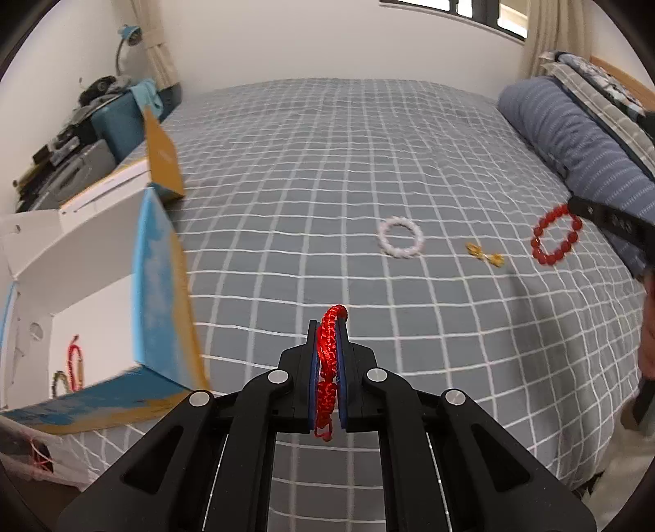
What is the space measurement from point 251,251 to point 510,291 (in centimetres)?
34.9

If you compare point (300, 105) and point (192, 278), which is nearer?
point (192, 278)

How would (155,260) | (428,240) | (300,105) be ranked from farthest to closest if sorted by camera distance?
(300,105), (428,240), (155,260)

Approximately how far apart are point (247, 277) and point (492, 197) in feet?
1.53

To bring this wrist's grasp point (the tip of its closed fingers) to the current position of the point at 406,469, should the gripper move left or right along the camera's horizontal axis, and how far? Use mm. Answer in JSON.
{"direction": "right", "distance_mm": 17}

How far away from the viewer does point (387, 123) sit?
636 mm

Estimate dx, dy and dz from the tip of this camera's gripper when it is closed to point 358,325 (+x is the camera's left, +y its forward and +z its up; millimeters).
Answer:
(-34, 123, -23)

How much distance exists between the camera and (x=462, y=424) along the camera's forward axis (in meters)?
0.05

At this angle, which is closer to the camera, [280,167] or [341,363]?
[341,363]

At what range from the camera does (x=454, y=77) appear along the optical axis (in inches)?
30.43

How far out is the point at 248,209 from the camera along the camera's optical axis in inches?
15.10

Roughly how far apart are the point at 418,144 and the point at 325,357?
0.62 m

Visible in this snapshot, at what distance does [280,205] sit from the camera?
388mm

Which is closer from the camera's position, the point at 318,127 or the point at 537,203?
the point at 537,203

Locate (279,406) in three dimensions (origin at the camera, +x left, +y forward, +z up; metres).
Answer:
(0.014, 0.066, -0.041)

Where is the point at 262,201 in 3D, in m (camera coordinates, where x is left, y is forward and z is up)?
(0.105, 0.398, 0.112)

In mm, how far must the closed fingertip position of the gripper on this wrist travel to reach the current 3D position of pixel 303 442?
131

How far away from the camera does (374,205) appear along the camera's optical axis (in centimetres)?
38.2

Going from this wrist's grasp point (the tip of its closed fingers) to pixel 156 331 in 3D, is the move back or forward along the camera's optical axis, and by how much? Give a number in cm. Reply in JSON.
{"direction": "forward", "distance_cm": 2.6}

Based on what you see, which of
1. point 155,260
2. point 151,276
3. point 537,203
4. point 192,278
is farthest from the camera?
point 537,203

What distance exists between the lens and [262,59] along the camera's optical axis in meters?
0.80

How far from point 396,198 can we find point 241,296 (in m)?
0.28

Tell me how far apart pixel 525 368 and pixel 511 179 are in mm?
475

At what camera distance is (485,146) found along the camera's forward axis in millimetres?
571

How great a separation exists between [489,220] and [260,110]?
0.80 metres

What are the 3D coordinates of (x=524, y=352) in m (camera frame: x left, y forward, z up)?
(-0.231, 0.213, -0.098)

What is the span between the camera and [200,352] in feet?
0.77
